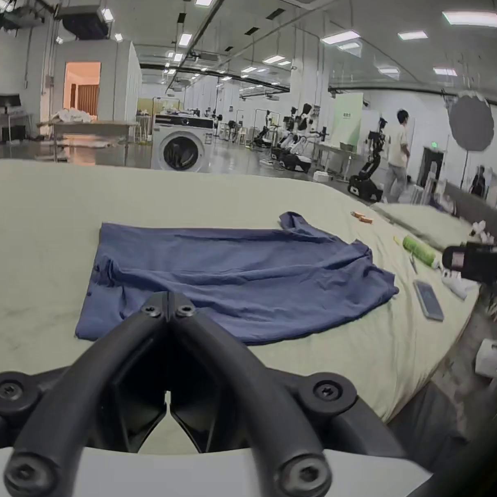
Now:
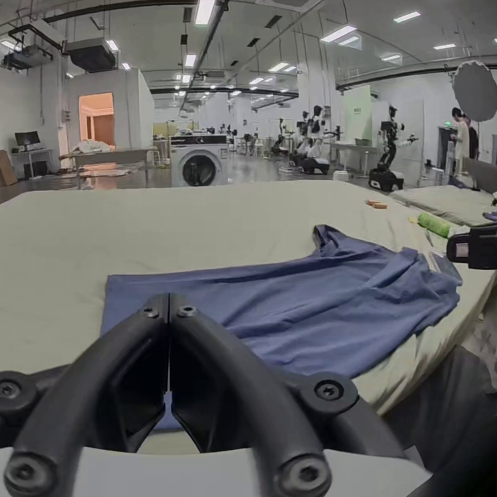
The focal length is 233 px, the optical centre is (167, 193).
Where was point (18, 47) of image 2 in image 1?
[10, 7]
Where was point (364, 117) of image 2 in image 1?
[352, 123]
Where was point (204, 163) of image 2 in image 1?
[186, 145]
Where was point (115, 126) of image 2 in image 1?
[99, 97]
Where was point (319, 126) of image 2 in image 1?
[306, 124]
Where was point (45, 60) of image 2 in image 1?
[36, 22]
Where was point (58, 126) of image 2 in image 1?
[42, 91]
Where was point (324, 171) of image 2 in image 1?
[305, 169]
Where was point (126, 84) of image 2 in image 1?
[116, 55]
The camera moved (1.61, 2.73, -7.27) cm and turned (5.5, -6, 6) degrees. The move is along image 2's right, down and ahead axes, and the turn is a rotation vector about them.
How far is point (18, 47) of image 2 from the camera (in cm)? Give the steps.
Same point in image 1: (10, 7)
Lens distortion: too large to triangulate
Depth by eye ~ 467.5 cm
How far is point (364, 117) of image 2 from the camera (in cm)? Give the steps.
Same point in image 1: (352, 123)
Lens distortion: too large to triangulate
Depth by eye ~ 391.8 cm
